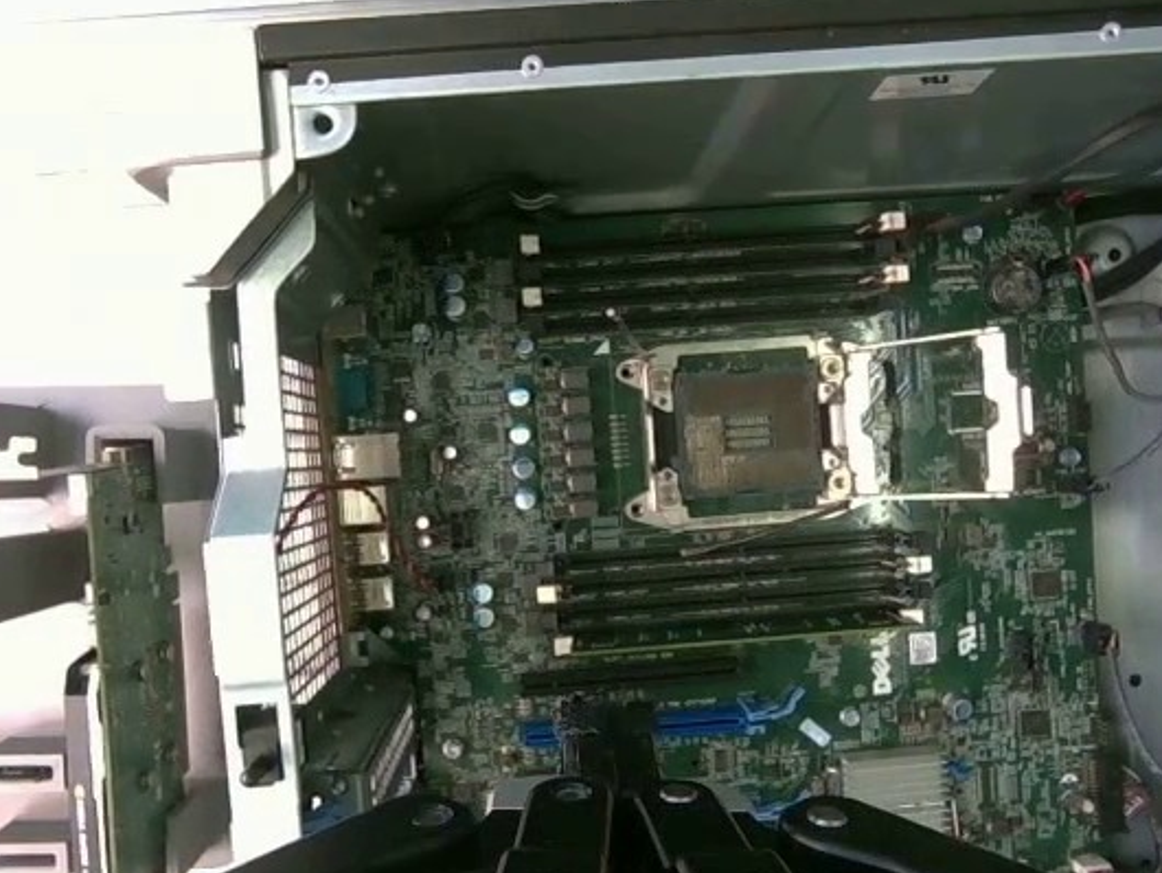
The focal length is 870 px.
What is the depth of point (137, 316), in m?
0.37
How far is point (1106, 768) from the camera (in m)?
0.36
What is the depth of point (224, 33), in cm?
19.6
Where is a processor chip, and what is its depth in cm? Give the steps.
Position in the image: (748, 426)
Endpoints: (679, 432), (819, 426)
Size in pixels = √((819 - 679)² + (432 - 426)²) = 140 px
Physical size ≈ 5.7 cm
Distance from the camera = focal length × physical size / size in pixels = 870 × 5.7 / 140 = 35.4 cm
